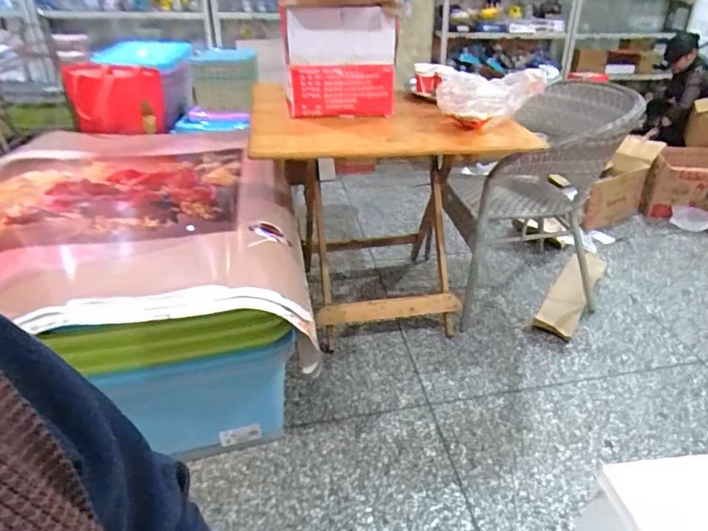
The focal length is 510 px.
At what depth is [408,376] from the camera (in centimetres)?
154.7

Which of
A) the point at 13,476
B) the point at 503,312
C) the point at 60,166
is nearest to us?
the point at 13,476

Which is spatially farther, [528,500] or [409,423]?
[409,423]

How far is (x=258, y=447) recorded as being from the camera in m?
1.332

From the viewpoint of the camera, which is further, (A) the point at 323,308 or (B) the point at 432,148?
(A) the point at 323,308

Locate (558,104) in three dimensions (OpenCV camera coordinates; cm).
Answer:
(78.5, -62.0, 188.8)

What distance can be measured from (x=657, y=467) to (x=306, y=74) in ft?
4.195

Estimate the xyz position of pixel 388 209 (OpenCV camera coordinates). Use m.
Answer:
(0.186, -0.296, 2.696)

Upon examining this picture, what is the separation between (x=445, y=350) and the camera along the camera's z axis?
1.639 meters

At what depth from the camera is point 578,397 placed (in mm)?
1446

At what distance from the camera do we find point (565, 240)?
2199mm

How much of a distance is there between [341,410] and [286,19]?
1.052m

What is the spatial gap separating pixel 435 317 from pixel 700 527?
1.320 metres

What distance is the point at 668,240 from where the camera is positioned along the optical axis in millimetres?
2262

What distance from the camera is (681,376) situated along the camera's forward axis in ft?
4.938

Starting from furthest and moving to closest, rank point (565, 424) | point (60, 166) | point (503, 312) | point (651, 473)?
point (503, 312), point (60, 166), point (565, 424), point (651, 473)

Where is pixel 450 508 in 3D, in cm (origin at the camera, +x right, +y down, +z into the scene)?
(22.9, 57.0, 117.6)

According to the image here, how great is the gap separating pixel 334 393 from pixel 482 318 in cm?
62.3

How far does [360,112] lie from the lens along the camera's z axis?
1423 millimetres

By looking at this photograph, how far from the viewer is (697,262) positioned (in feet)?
6.833

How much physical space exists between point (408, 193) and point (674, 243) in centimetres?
131.0

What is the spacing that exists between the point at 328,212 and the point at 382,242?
1.605ft

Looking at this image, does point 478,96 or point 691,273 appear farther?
point 691,273
